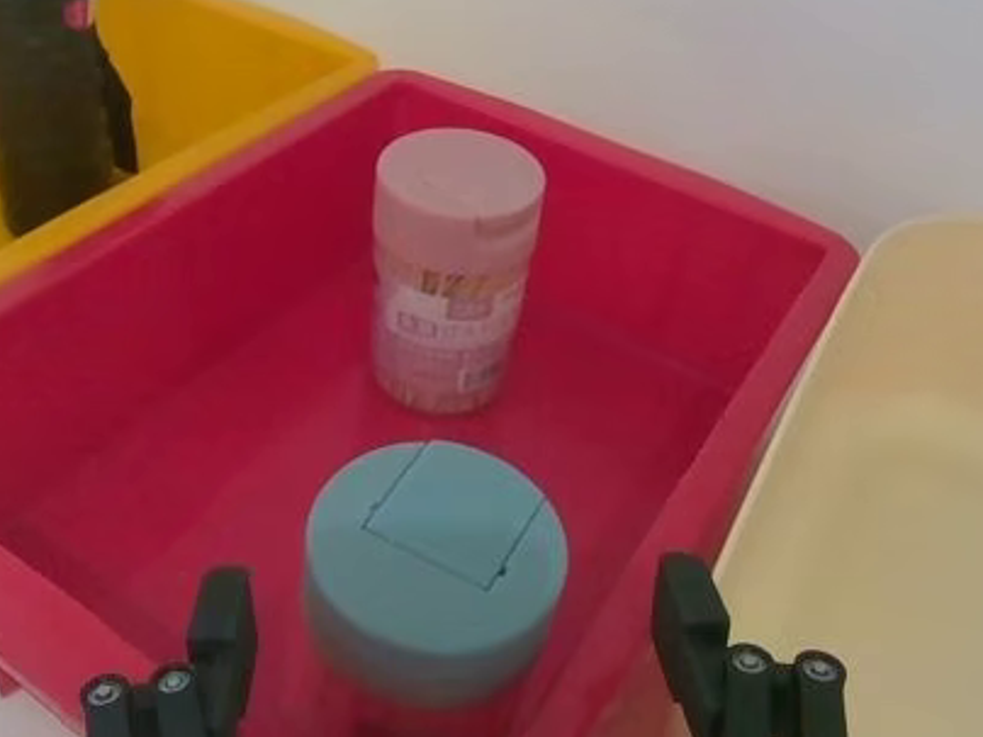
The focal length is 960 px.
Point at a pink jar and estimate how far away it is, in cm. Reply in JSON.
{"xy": [456, 200], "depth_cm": 26.5}
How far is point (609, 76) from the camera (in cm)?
41.7
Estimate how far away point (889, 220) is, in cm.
38.5
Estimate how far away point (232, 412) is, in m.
0.309
